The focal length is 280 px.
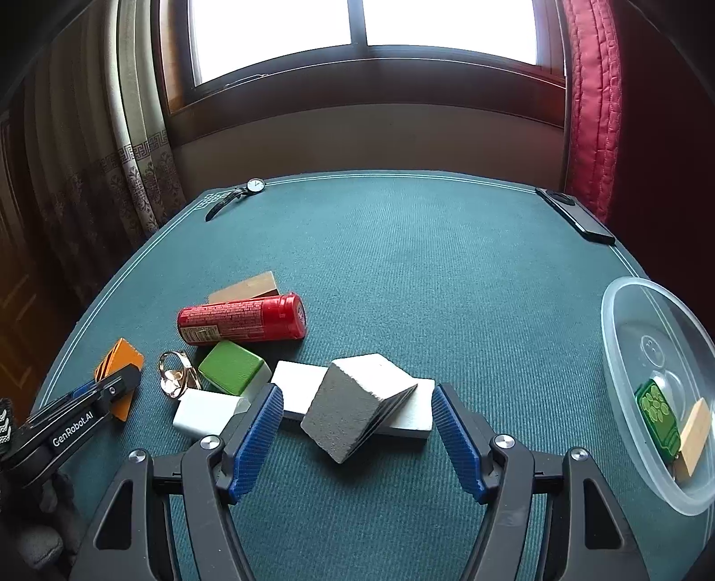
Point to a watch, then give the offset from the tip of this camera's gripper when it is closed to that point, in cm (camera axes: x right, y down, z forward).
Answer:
(241, 192), offset (-19.3, -23.5, 25.9)

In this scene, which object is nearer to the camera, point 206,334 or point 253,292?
point 206,334

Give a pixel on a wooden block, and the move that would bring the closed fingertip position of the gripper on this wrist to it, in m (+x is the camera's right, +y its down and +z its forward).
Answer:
(246, 286), offset (-0.092, -0.059, 0.079)

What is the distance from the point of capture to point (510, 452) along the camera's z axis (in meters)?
0.066

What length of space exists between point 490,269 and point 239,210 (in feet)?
1.148

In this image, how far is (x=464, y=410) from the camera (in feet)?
0.299

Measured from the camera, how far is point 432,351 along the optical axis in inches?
6.76

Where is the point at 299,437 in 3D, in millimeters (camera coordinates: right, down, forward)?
(-33, 67, 138)

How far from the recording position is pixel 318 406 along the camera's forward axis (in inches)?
4.66

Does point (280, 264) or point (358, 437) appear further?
point (280, 264)

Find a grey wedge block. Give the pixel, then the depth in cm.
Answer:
[349, 407], 11.1 cm

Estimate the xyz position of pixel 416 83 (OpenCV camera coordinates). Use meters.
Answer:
(0.120, -0.489, 0.420)

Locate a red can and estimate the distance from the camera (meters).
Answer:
(244,320), 0.161 meters

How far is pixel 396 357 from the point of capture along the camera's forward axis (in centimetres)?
17.0

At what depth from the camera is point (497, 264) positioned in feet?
0.752

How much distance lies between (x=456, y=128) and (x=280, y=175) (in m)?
0.436

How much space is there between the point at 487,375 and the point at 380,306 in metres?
0.091

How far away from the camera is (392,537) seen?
98 millimetres

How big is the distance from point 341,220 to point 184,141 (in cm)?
66.0

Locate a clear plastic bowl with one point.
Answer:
[626,313]

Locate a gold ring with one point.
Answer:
(174, 378)

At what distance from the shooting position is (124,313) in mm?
229

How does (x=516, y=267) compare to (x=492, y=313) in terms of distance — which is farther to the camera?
(x=516, y=267)
